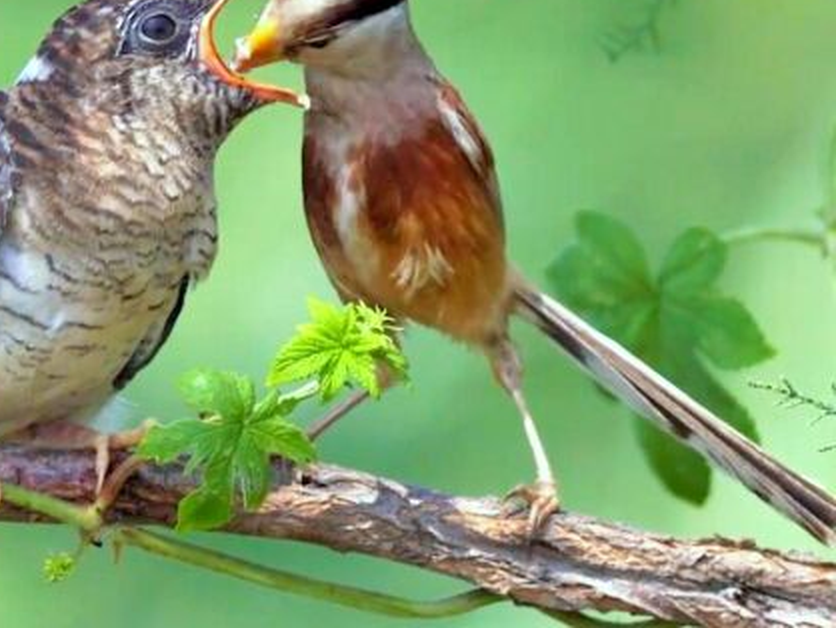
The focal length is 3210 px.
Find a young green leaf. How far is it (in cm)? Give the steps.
Pixel: (665, 325)
Opposite edges: (603, 215), (707, 495)
Size in the image = sqrt((707 - 603)**2 + (495 - 215)**2) = 299 px
True size ~ 6.9 cm
Distance from the camera = focal length * true size / size in the image = 3210 * 6.9 / 299 = 74.1 cm
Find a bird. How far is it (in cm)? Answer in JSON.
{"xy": [449, 209], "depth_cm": 69.4}
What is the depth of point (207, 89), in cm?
69.9
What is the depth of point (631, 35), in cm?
90.5
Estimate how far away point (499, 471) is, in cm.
92.1
